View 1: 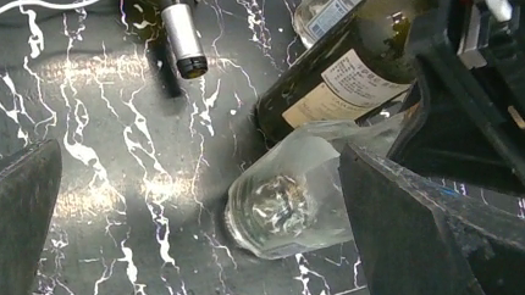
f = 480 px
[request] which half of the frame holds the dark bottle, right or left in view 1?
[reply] right
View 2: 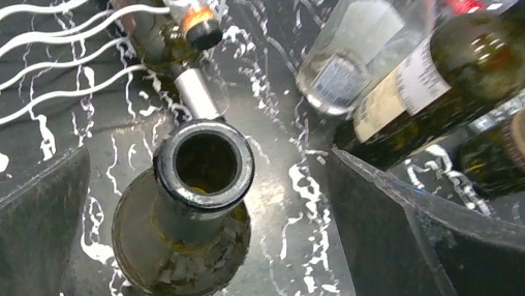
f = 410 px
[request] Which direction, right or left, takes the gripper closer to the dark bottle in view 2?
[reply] right
